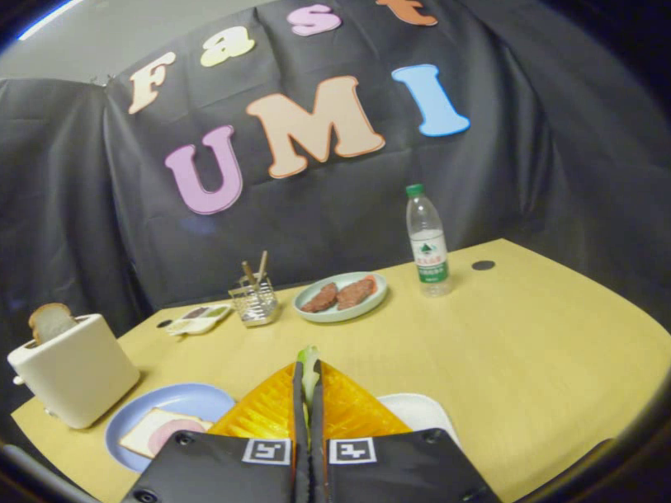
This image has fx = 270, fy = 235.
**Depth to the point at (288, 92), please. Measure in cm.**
73.6 centimeters, roughly.

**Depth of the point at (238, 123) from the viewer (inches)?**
Its depth is about 30.6 inches.

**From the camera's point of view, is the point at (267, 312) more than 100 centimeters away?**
No.

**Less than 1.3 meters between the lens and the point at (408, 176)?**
Yes.

